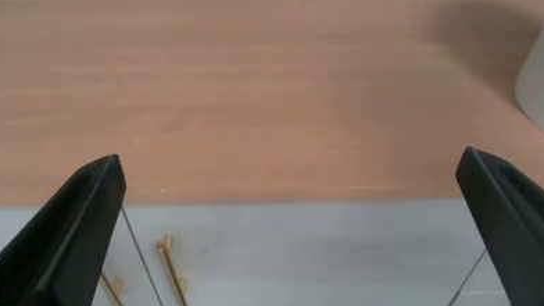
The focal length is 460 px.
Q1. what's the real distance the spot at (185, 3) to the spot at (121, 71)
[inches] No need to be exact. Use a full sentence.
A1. The distance of the spot at (185, 3) from the spot at (121, 71) is about 7 inches.

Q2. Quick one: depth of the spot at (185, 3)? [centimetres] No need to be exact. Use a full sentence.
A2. The z-distance from the camera to the spot at (185, 3) is 65 centimetres.

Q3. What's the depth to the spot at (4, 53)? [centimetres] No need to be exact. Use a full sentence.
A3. Along the camera's viewing axis, the spot at (4, 53) is 55 centimetres out.

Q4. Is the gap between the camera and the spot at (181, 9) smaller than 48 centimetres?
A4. no

